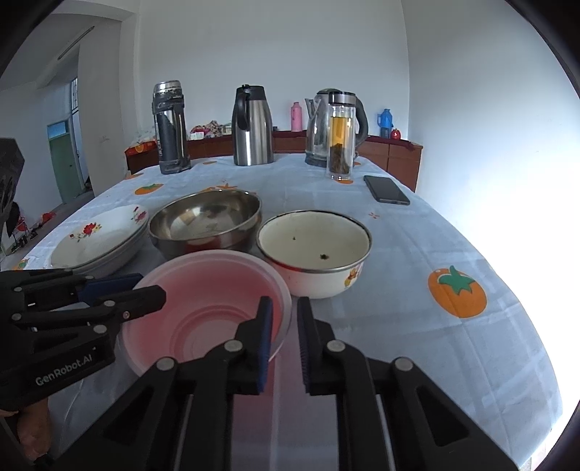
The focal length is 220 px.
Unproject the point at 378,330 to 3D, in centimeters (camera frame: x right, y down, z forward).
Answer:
(7.9, 6.9, 16.3)

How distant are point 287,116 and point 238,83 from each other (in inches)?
29.59

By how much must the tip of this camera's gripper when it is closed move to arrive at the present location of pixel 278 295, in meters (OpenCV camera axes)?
(-0.004, -0.007, 0.007)

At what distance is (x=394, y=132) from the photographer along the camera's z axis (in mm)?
2065

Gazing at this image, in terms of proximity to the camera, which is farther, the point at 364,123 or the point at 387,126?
the point at 387,126

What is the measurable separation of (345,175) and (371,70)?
8.246 ft

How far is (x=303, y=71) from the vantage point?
6.465 feet

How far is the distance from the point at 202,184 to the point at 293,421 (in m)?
0.517

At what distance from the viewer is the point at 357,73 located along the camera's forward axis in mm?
1900

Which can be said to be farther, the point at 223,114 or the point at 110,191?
the point at 223,114

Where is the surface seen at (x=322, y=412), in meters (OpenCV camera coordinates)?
(0.025, 0.107, 0.113)

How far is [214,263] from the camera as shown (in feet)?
0.548

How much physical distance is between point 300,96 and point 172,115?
2.155 m

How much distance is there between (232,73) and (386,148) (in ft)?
6.577

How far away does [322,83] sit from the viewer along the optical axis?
2033 millimetres

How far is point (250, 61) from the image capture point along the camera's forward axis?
192.5 centimetres

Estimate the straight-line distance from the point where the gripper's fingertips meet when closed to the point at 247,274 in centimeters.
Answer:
4.7

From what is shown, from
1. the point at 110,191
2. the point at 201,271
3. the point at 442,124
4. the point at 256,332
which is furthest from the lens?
the point at 442,124

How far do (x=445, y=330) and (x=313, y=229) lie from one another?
0.176 m

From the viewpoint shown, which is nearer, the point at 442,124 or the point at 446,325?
the point at 446,325

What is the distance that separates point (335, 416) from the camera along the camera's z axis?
0.360 feet

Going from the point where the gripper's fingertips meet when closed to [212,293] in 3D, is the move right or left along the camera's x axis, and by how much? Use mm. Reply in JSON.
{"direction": "left", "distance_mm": 60}

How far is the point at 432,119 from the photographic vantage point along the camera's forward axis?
1.593m

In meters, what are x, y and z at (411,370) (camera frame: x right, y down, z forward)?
(0.044, 0.042, 0.059)

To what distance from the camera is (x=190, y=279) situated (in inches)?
6.54

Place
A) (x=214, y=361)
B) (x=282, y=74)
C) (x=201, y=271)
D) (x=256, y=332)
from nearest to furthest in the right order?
(x=214, y=361) → (x=256, y=332) → (x=201, y=271) → (x=282, y=74)

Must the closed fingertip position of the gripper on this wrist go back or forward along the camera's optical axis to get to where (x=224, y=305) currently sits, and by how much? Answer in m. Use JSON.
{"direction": "forward", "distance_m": 0.045}
